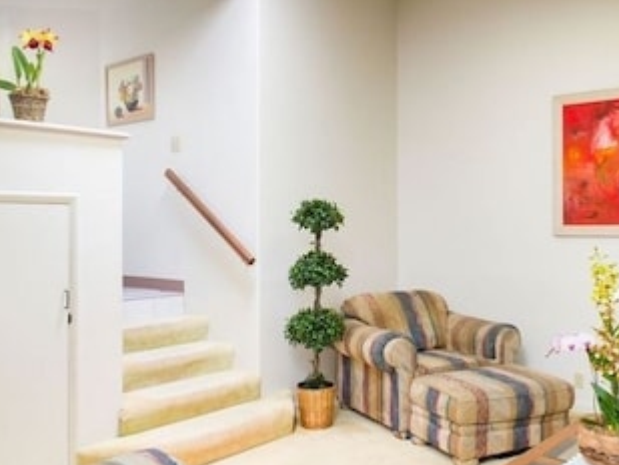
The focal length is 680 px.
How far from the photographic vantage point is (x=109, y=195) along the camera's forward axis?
141 inches

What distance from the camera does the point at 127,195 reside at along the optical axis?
5306mm

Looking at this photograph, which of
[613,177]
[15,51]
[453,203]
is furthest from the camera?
[453,203]

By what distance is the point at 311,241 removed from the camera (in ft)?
15.2

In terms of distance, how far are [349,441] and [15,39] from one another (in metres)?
4.11

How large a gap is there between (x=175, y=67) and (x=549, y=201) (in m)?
2.81

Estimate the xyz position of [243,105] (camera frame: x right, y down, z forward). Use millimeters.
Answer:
(-411, -811, 4352)

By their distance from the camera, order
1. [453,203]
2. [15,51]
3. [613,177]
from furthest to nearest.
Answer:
[453,203] > [613,177] > [15,51]

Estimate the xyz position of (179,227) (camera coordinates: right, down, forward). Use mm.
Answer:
(-909, -36, 4890)

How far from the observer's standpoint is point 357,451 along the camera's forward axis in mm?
3845

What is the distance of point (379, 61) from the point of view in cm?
523

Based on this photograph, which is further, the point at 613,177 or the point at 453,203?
the point at 453,203

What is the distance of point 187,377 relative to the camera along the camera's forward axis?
4.19 meters

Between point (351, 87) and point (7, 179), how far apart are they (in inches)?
102

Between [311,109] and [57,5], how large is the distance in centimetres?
240

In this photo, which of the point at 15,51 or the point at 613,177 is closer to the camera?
the point at 15,51

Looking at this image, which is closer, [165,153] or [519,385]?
[519,385]

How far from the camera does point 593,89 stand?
442cm

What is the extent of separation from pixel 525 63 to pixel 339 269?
6.71ft

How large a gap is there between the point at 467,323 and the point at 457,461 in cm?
121

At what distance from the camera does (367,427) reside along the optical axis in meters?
4.26

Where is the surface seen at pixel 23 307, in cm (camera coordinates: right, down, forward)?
(-131, 35, 326)

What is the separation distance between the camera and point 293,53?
4508mm
